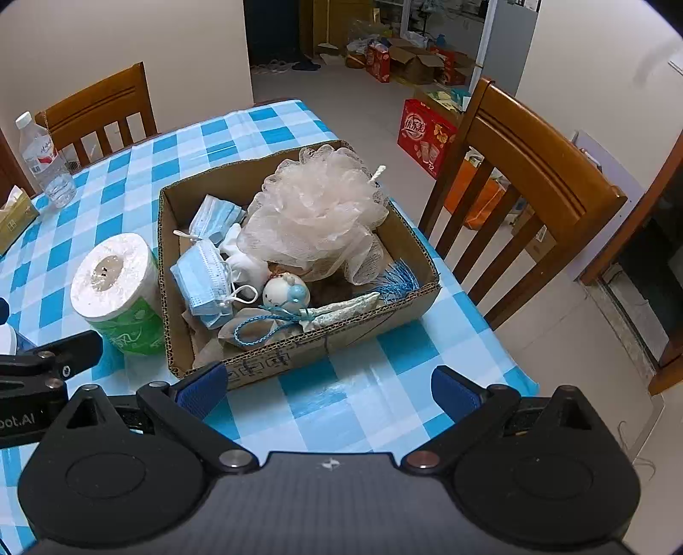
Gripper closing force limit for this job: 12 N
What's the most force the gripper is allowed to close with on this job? The gripper's closing force is limited to 12 N.
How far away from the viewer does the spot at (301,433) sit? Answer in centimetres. 27.9
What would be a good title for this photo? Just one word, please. Clutter
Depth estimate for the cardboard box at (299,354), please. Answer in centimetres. 28.2
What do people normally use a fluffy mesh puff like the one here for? It is normally used to lather soap and scrub the body when washing.
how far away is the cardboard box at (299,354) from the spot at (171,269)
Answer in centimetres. 15.2
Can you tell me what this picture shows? A black robot gripper is in front of a table with a checked cloth, where an open cardboard box holds a mesh bath puff, face masks and other small items.
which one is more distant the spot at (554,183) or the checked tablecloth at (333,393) spot at (554,183)
